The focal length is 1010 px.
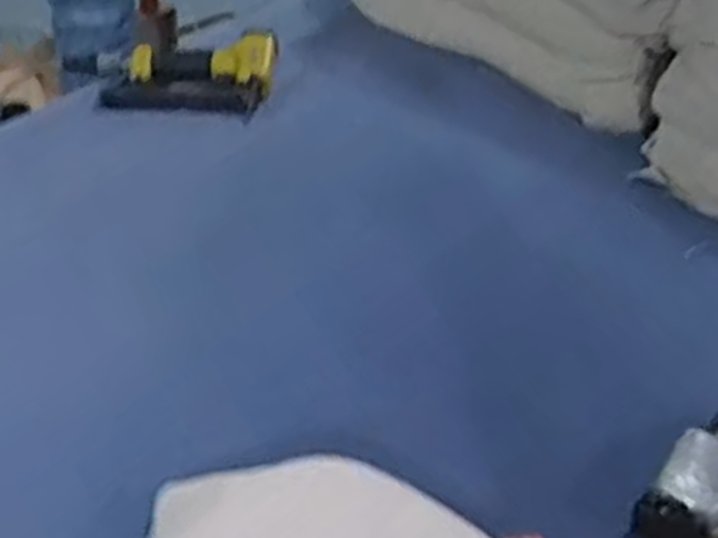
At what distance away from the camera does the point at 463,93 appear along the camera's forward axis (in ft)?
3.834

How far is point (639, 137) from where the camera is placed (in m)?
1.145

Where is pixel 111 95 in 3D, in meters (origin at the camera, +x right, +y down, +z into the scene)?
(-0.288, -0.202, 1.148)

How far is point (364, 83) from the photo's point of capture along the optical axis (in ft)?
3.965

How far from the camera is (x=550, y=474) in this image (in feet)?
2.596

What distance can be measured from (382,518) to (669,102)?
600 millimetres

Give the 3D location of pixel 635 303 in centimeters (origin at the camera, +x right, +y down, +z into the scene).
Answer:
(24.8, 2.9, 93.1)

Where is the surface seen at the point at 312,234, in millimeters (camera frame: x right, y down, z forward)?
(-47, -35, 994)

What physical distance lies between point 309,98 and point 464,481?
0.548 m

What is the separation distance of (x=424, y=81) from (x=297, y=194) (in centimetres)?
26.0

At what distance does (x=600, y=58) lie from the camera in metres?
1.142

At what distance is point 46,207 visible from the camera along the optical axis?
99.2 centimetres

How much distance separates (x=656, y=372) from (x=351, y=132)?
0.423 metres

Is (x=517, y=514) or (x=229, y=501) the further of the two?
(x=517, y=514)

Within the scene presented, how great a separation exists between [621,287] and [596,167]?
0.183 metres

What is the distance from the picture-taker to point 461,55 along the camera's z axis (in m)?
1.265

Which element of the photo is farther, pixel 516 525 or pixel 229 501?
pixel 516 525

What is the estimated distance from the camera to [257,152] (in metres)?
1.093

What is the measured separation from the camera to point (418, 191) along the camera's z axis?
3.371ft

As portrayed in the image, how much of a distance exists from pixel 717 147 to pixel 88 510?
690mm
